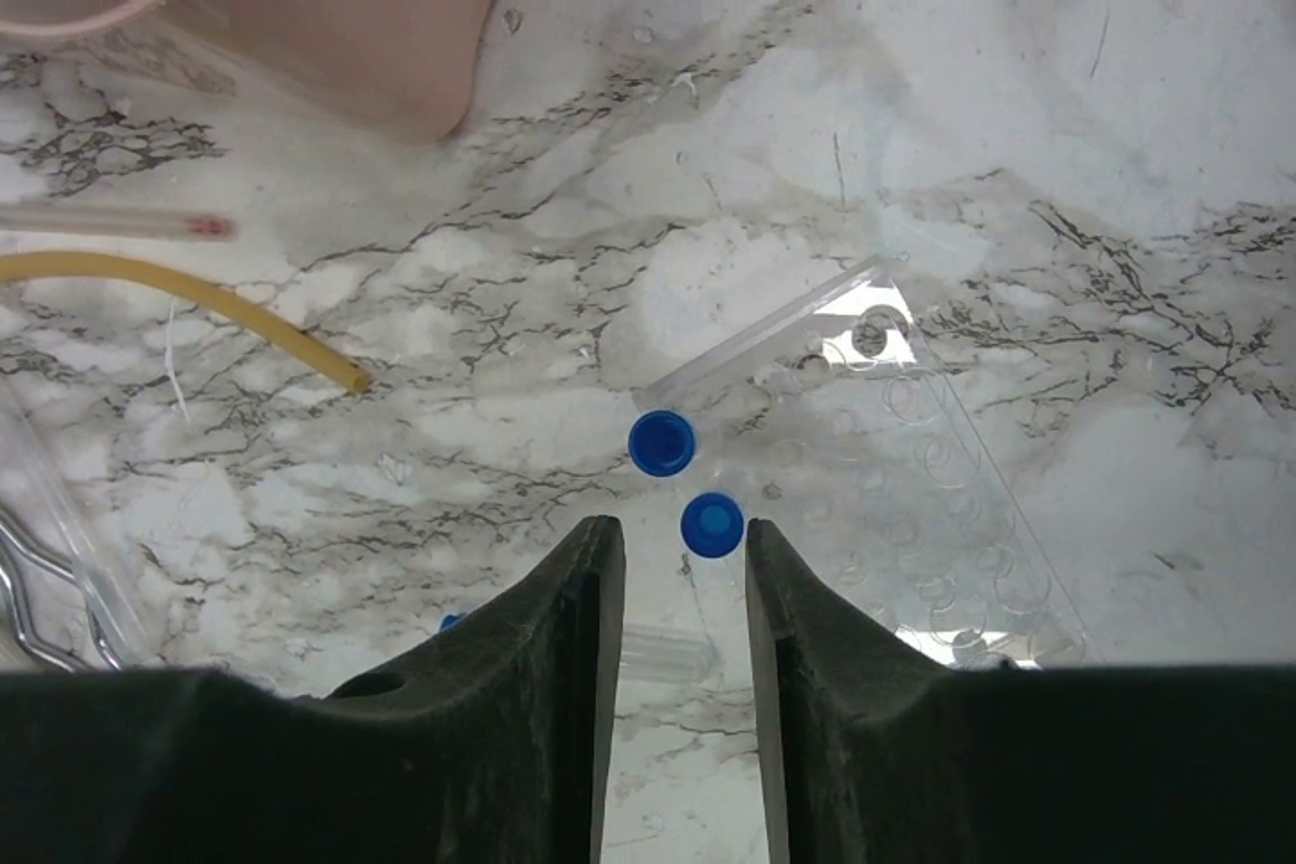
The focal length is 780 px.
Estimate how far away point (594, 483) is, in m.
0.245
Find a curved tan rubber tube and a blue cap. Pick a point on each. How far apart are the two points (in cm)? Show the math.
Curved tan rubber tube: pixel (29, 265), depth ≈ 25.6 cm
Blue cap: pixel (713, 513), depth ≈ 15.7 cm
Difference across the image ≈ 23.8 cm
Depth difference = 25.6 - 15.7 = 9.9 cm
Total distance = √(difference across the image² + depth difference²) = √(23.8² + 9.9²) = 25.8 cm
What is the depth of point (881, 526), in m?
0.239
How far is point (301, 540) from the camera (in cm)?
25.4
